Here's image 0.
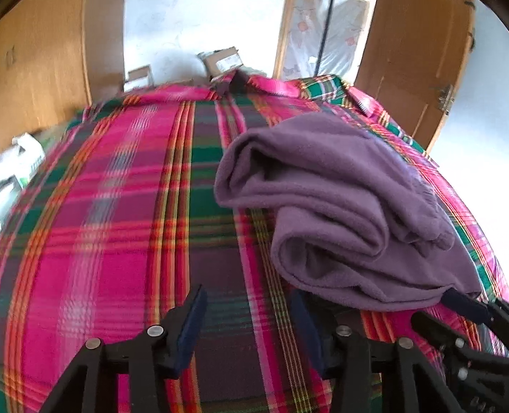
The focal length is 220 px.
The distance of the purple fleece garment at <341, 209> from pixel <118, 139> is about 0.30 meters.
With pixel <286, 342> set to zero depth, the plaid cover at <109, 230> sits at 0.04 meters.
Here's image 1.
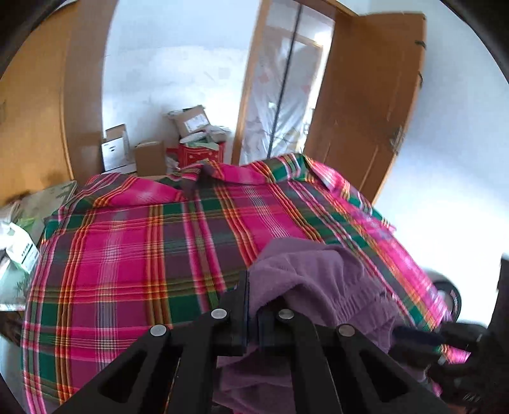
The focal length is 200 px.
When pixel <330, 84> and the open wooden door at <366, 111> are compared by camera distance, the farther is pixel <330, 84>.
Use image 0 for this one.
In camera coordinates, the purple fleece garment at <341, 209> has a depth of 0.11 meters.
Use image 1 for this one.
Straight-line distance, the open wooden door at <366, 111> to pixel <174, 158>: 1.37 meters.
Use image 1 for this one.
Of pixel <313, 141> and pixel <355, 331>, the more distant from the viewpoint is pixel <313, 141>.
